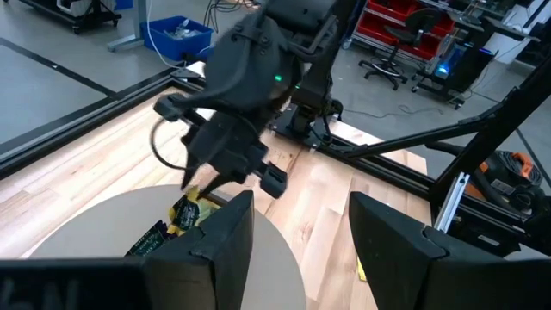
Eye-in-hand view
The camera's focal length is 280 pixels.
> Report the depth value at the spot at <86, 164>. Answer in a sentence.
The depth of the spot at <86, 164> is 19.6 inches.
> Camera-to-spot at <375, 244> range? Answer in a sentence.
Measured from the camera, the spot at <375, 244> is 3.2 inches away.
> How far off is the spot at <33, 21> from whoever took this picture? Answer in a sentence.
Looking through the camera, the spot at <33, 21> is about 99.4 inches away.
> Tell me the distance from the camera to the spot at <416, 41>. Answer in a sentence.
The spot at <416, 41> sits 134.7 inches from the camera.
